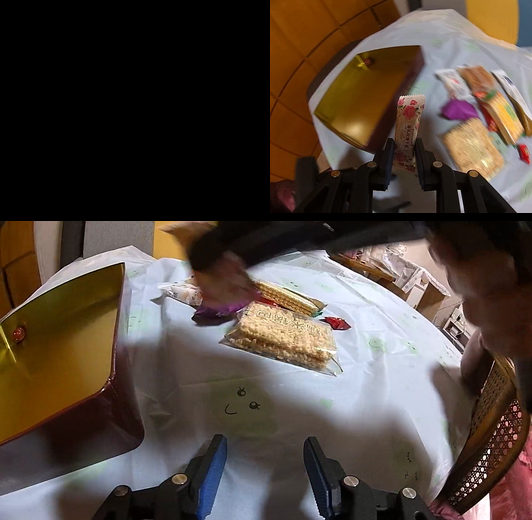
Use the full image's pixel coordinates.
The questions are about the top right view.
Depth reading at the surface at (485, 148)? I need it in cm. 14.0 cm
Depth reading at the small red candy at (368, 62)? I need it in cm. 41.7 cm
Depth reading at the surface at (418, 160)? I need it in cm. 8.6 cm
Depth reading at the surface at (416, 115)? I need it in cm. 11.2 cm
Depth reading at the surface at (337, 33)? I need it in cm. 78.4 cm
Depth reading at the surface at (428, 173)? I need it in cm. 6.9 cm
